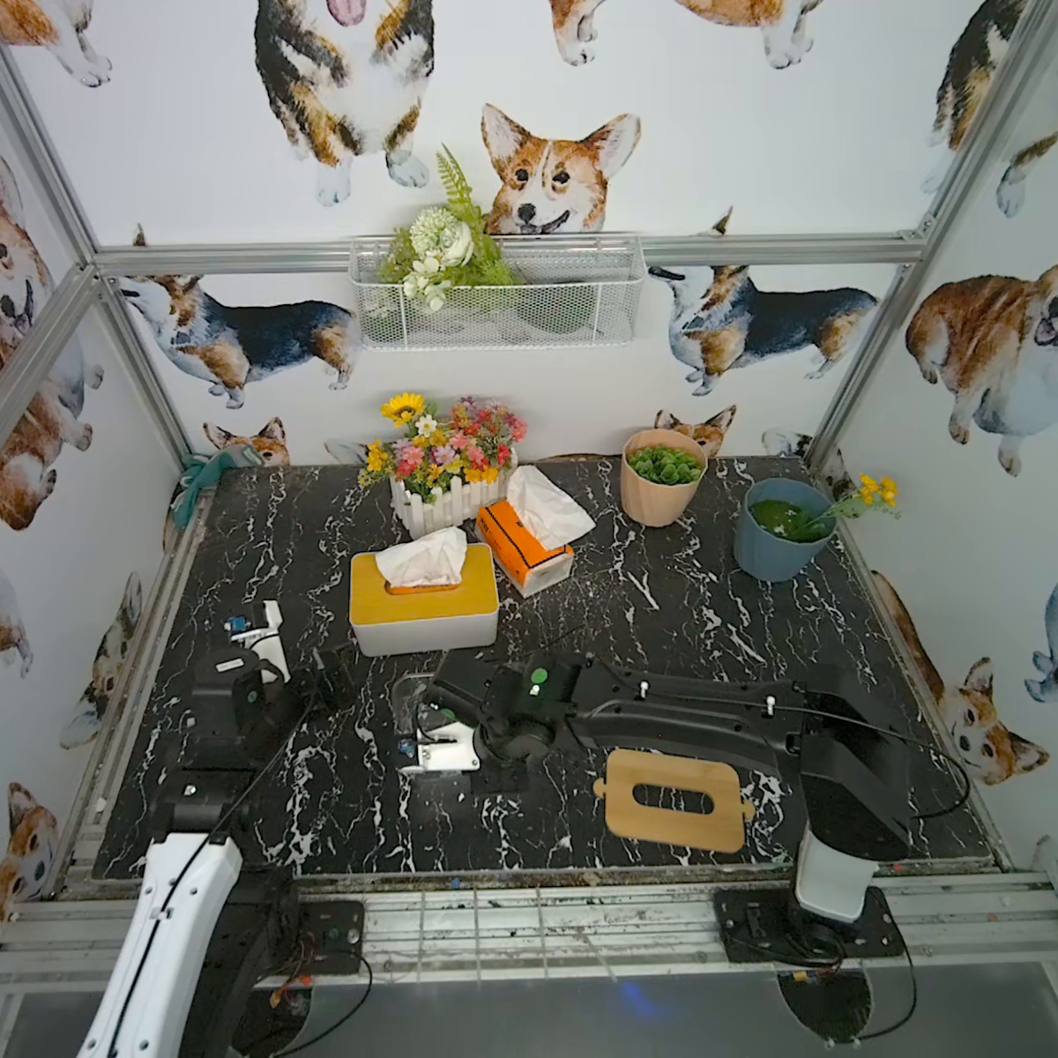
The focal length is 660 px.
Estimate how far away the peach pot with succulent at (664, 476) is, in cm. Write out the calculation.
Physical size ≈ 16.4 cm
Endpoints: (664, 428), (664, 525)
Size in the image = 525 - 428 = 97 px
Distance from the camera = focal length × physical size / size in the image = 660 × 16.4 / 97 = 111.6 cm
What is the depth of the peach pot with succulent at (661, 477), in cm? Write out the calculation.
Physical size ≈ 12.5 cm
Endpoints: (621, 477), (701, 477)
Size in the image = 701 - 621 = 80 px
Distance from the camera = focal length × physical size / size in the image = 660 × 12.5 / 80 = 103.1 cm
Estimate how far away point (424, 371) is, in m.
1.122
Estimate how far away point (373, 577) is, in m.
0.942
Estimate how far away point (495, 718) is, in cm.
61.3
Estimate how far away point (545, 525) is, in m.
1.030
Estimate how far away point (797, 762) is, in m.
0.458
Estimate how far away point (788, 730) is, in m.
0.467
